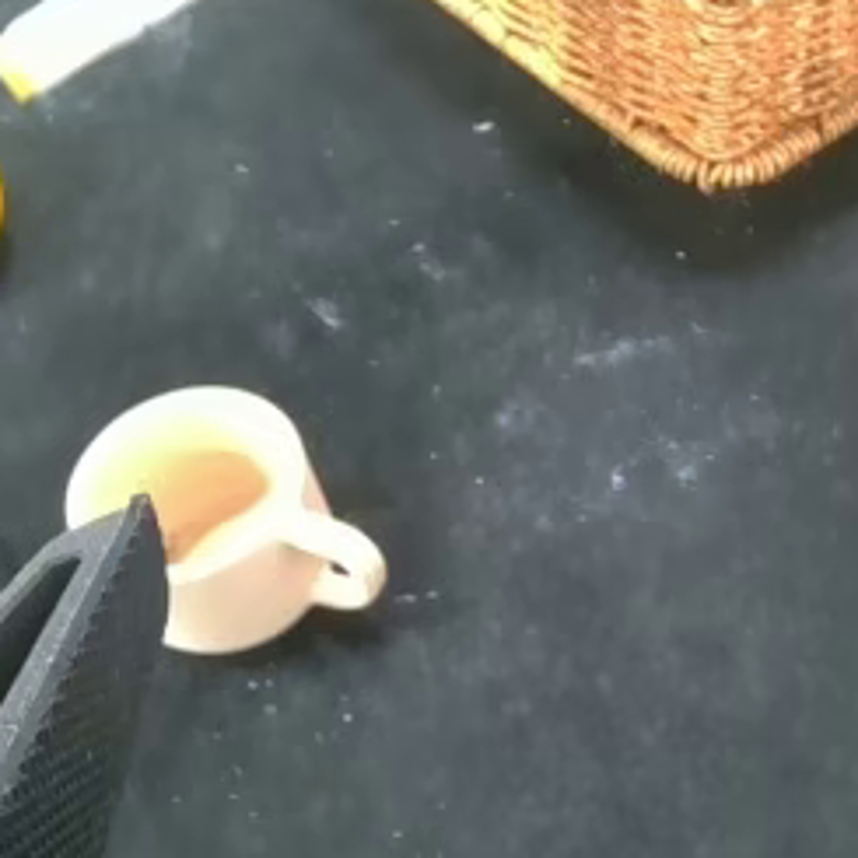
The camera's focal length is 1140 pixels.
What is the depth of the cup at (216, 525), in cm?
27.4
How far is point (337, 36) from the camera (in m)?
0.409
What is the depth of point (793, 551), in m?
0.270
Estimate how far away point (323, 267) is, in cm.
34.6
